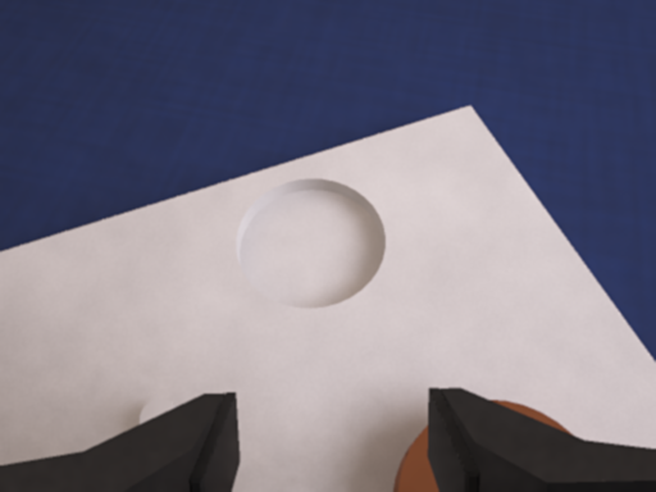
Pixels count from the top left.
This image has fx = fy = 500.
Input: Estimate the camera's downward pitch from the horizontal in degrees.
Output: 61
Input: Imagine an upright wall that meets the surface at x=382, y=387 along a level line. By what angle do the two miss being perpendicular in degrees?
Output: 0
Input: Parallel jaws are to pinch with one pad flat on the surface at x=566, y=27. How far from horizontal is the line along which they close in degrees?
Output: 90
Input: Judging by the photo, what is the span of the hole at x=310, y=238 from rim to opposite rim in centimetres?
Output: 5.0
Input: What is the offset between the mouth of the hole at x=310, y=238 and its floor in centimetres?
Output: 0.7
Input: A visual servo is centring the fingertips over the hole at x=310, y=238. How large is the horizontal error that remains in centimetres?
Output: 6.7
